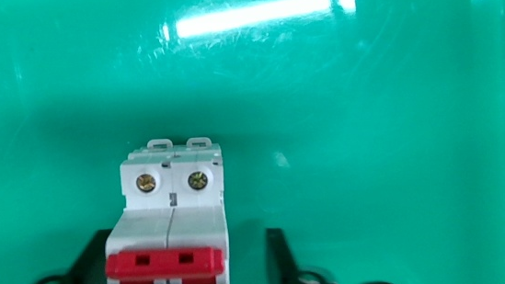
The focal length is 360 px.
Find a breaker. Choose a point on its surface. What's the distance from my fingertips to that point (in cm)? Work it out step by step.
Where the fingertips would meet: at (189, 243), depth ≈ 16.4 cm
Breaker: at (168, 240), depth ≈ 11.0 cm
Forward = object depth − fingertip depth = 11.0 − 16.4 = -5.4 cm
Right of the fingertips ≈ -0.3 cm
Down from the fingertips ≈ -2.1 cm
Distance = √(forward² + right² + down²) = √((-5.4)² + (-0.3)² + (-2.1)²) = 5.8 cm
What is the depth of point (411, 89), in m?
0.161
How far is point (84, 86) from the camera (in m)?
0.159
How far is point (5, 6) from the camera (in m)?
0.154
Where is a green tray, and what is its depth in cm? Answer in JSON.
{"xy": [314, 31], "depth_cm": 15.7}
